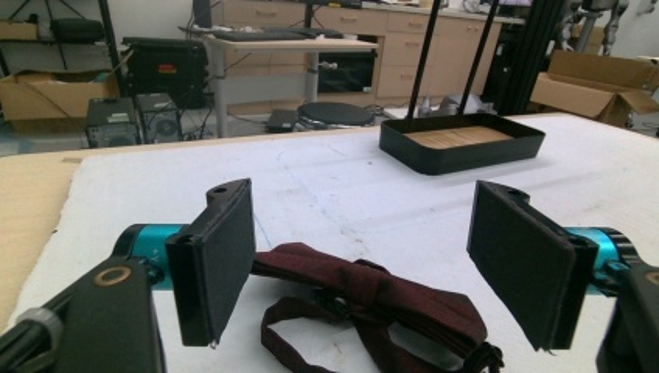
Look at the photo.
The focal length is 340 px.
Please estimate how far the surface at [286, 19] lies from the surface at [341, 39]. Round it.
32 inches
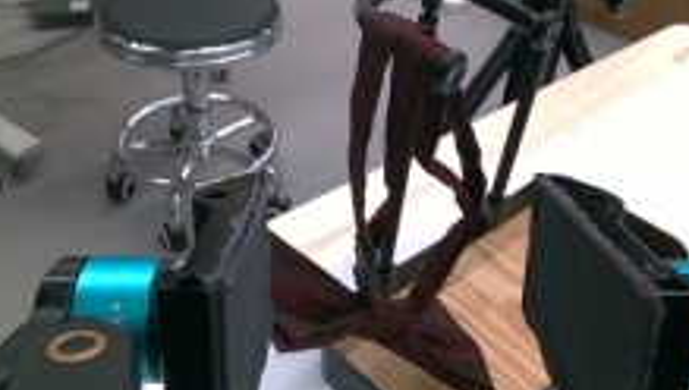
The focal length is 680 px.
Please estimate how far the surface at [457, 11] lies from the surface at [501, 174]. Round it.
76 inches
